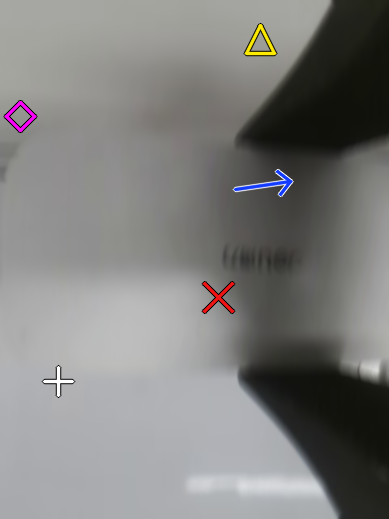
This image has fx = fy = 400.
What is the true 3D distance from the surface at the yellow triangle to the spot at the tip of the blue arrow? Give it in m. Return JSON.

{"answer_m": 0.137}

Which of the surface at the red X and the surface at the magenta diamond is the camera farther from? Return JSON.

{"answer": "surface at the magenta diamond"}

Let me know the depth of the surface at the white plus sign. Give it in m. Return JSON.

{"answer_m": 0.212}

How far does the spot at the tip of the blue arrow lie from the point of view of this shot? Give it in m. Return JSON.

{"answer_m": 0.107}

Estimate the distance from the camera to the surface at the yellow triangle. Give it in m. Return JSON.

{"answer_m": 0.208}

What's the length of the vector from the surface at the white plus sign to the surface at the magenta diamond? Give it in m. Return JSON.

{"answer_m": 0.140}

